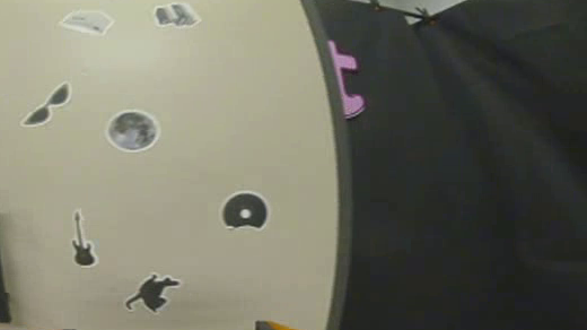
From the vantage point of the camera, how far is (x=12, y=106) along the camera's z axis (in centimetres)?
26.3

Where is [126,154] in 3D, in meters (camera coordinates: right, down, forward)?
(-0.144, -0.013, 0.301)

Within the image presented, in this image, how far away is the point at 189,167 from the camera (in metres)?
0.322

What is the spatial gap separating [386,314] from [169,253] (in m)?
0.800

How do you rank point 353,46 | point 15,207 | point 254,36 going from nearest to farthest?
point 15,207, point 254,36, point 353,46

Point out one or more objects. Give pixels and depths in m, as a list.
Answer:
- cabinet door [154,216]: 0.305 m

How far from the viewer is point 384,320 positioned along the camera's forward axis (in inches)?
35.93

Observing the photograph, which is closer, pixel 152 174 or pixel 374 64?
pixel 152 174

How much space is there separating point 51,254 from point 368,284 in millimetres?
793

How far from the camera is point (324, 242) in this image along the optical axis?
1.211 ft

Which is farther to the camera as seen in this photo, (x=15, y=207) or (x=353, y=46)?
(x=353, y=46)

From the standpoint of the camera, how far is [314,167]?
14.67 inches

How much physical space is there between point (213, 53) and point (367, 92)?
0.629m

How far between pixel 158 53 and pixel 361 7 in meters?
0.806

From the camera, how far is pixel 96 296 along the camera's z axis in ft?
0.913

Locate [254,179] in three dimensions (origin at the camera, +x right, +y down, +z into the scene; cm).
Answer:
(-3.6, 1.5, 34.6)

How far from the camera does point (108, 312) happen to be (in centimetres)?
28.2

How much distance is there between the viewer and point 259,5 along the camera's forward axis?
1.242 ft
